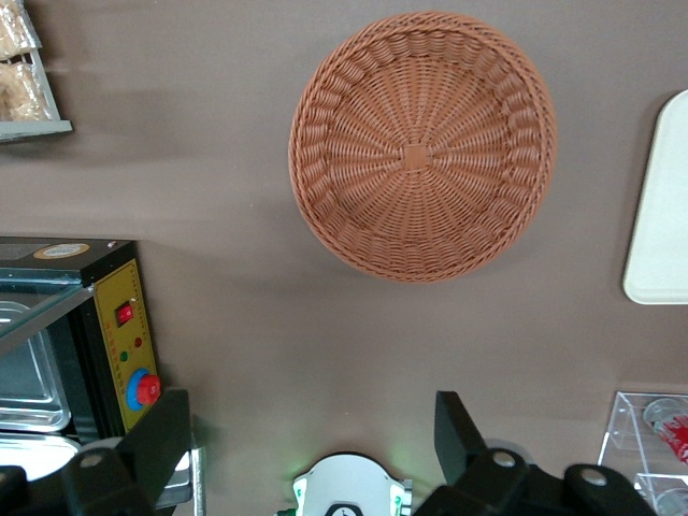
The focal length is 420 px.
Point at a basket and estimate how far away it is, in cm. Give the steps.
Pixel: (424, 139)
Edges: (289, 147), (555, 147)
Size in the image = 555 − 289 = 266 px
Physical size ≈ 28.7 cm
Distance = focal length × physical size ÷ size in the image = 420 × 28.7 ÷ 266 = 45.3 cm
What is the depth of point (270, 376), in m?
0.65
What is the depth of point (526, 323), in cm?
58.0
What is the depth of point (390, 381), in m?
0.63
